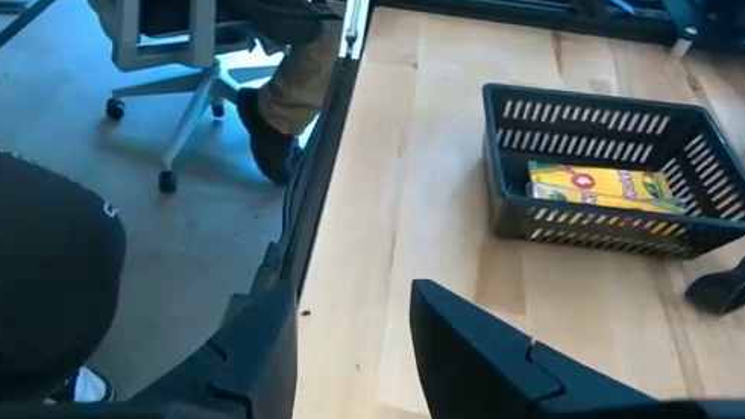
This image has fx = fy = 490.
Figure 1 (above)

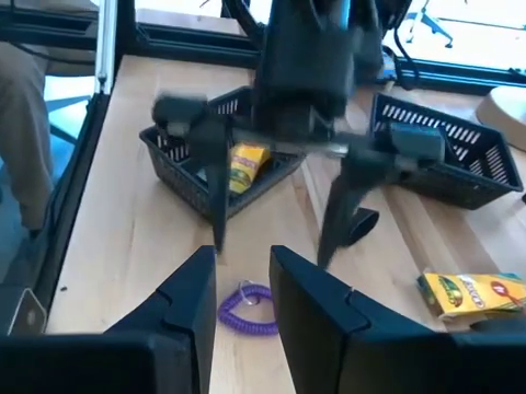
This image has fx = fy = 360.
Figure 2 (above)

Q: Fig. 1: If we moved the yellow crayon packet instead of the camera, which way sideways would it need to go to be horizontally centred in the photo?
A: Left
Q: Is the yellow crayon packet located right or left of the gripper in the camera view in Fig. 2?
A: Right
